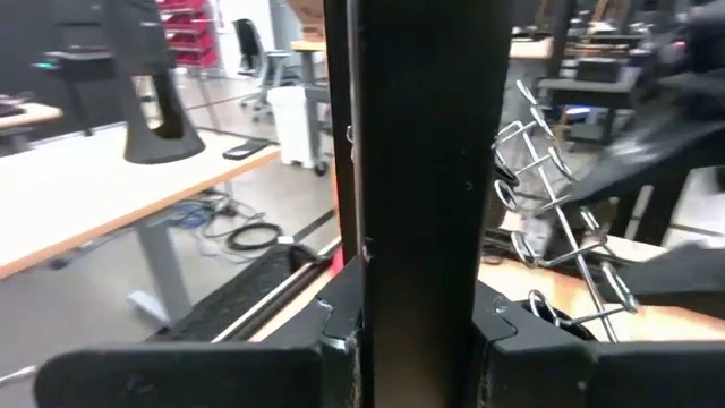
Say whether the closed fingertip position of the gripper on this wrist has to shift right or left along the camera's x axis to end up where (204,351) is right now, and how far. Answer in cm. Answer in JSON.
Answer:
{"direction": "left", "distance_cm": 2.5}

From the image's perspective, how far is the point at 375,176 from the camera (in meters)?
0.056

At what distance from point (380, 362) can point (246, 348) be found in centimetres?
4.2

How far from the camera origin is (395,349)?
6.9 cm

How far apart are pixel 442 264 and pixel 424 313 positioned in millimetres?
10

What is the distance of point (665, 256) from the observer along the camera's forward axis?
219mm

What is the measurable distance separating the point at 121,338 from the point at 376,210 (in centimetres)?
184.0

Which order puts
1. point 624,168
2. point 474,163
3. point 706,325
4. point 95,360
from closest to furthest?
point 95,360
point 474,163
point 624,168
point 706,325

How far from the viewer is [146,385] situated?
3.5 cm

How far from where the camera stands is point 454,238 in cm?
6.0

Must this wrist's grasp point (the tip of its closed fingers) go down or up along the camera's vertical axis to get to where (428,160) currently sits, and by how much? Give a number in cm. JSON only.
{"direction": "up", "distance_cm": 2.6}

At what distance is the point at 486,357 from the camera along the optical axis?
0.197ft

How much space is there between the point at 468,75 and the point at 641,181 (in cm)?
18.6

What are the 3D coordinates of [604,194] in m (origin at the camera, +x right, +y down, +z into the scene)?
(0.129, -0.006, 0.196)

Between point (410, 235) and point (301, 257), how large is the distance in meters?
0.579

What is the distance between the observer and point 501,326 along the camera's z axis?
63mm

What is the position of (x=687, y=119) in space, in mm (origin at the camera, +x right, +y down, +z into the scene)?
(162, -44, 183)

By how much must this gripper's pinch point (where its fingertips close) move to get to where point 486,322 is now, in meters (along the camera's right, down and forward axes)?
(0.011, 0.002, -0.044)

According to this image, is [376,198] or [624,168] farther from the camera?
[624,168]

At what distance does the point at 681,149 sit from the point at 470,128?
18.4 centimetres

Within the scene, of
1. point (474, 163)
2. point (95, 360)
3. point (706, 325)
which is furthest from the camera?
point (706, 325)

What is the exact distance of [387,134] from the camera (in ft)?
0.176

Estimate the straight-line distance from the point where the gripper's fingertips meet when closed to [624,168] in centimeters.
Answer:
15.4

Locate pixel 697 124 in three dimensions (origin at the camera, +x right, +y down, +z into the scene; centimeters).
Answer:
(16.3, -4.0, 17.9)

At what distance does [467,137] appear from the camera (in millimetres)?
53

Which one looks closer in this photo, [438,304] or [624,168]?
[438,304]

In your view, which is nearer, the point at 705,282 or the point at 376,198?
the point at 376,198
